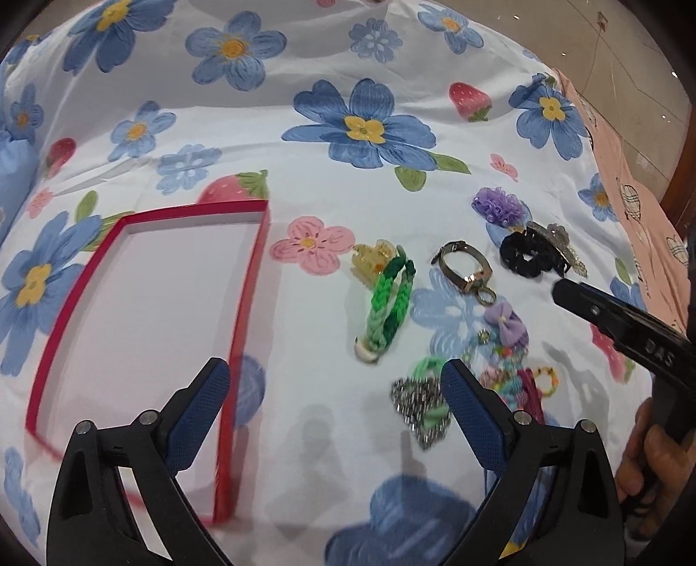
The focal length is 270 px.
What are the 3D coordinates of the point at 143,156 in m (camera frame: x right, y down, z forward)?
(-0.325, -0.221, 0.329)

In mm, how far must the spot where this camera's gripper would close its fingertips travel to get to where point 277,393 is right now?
66

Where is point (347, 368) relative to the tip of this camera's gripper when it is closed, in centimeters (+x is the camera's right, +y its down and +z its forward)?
(0.9, 2.3, 5.5)

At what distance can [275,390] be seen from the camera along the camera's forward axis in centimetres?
17.0

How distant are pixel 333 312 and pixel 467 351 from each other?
0.384 feet

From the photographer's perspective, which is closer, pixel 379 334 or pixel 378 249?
pixel 379 334

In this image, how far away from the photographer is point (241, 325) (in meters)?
0.18

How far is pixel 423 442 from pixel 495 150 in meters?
0.60

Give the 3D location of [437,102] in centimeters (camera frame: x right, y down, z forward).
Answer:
(22.1, -39.7, 45.0)

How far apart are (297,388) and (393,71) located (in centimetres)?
57.8

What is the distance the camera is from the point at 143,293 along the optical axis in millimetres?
218

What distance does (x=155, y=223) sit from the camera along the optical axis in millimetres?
275

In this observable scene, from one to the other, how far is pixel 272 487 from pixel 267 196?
29.5cm

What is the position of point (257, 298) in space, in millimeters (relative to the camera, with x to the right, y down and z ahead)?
(-66, 10, 221)

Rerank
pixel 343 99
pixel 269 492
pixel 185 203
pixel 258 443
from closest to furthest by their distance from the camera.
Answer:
pixel 269 492 → pixel 258 443 → pixel 185 203 → pixel 343 99

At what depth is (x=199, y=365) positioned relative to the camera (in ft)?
0.59

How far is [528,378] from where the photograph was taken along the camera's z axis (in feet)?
0.56

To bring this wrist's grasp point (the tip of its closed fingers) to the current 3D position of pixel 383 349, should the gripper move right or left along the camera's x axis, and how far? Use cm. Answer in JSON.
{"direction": "right", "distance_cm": 3.6}

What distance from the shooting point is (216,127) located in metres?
0.37

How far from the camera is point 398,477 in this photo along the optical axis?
5.28 inches

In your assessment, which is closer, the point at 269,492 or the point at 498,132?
the point at 269,492

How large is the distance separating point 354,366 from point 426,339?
6.4cm

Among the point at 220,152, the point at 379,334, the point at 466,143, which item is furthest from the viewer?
the point at 466,143

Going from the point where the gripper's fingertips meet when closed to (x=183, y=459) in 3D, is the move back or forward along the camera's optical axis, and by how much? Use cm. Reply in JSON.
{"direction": "back", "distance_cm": 6.7}

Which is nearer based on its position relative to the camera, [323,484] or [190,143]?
[323,484]

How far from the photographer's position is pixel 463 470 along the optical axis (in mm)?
133

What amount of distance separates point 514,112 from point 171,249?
758 millimetres
